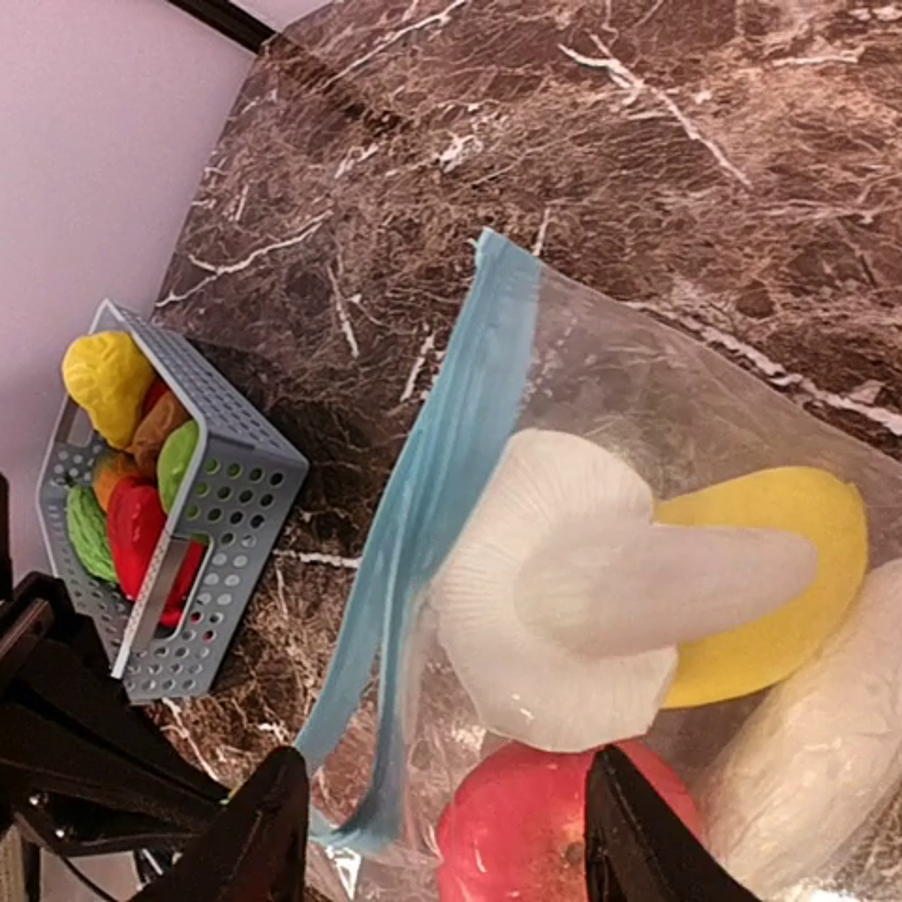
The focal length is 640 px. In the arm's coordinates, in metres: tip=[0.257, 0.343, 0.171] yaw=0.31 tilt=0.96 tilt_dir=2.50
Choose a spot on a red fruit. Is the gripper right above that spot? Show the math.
Red fruit: pixel (510, 831)
Where the gripper would land: (626, 725)
Gap right in the picture ≈ -0.029 m
Gap up in the picture ≈ -0.029 m
Picture right, in the arm's axes = (cos(yaw), sin(yaw)) = (cos(0.31), sin(0.31)) = (0.952, 0.305)
Picture up, in the arm's axes = (-sin(yaw), cos(yaw)) = (-0.305, 0.952)
Move = gap right * picture right + gap up * picture up = -0.029 * (0.952, 0.305) + (-0.029) * (-0.305, 0.952) = (-0.019, -0.036) m
Target = tip + move = (0.257, 0.343) + (-0.019, -0.036) = (0.238, 0.307) m
Distance to move = sqrt((-0.019)^2 + (-0.036)^2) = 0.041 m
Lined up (within 0.02 m)? 0.041 >= 0.02, so no
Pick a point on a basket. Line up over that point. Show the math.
Basket: pixel (243, 480)
Where the gripper would land: (626, 725)
Gap right in the picture ≈ -0.242 m
Gap up in the picture ≈ 0.109 m
Picture right, in the arm's axes = (cos(yaw), sin(yaw)) = (cos(0.31), sin(0.31)) = (0.952, 0.305)
Picture up, in the arm's axes = (-sin(yaw), cos(yaw)) = (-0.305, 0.952)
Move = gap right * picture right + gap up * picture up = -0.242 * (0.952, 0.305) + 0.109 * (-0.305, 0.952) = (-0.264, 0.030) m
Target = tip + move = (0.257, 0.343) + (-0.264, 0.030) = (-0.007, 0.373) m
Distance to move = sqrt((-0.264)^2 + 0.030^2) = 0.266 m
Already lined up (within 0.02 m)? 0.266 >= 0.02, so no
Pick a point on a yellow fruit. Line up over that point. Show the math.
Yellow fruit: pixel (106, 367)
Where the gripper would land: (626, 725)
Gap right in the picture ≈ -0.362 m
Gap up in the picture ≈ 0.199 m
Picture right, in the arm's axes = (cos(yaw), sin(yaw)) = (cos(0.31), sin(0.31)) = (0.952, 0.305)
Picture up, in the arm's axes = (-sin(yaw), cos(yaw)) = (-0.305, 0.952)
Move = gap right * picture right + gap up * picture up = -0.362 * (0.952, 0.305) + 0.199 * (-0.305, 0.952) = (-0.405, 0.079) m
Target = tip + move = (0.257, 0.343) + (-0.405, 0.079) = (-0.148, 0.422) m
Distance to move = sqrt((-0.405)^2 + 0.079^2) = 0.413 m
Already lined up (within 0.02 m)? 0.413 >= 0.02, so no
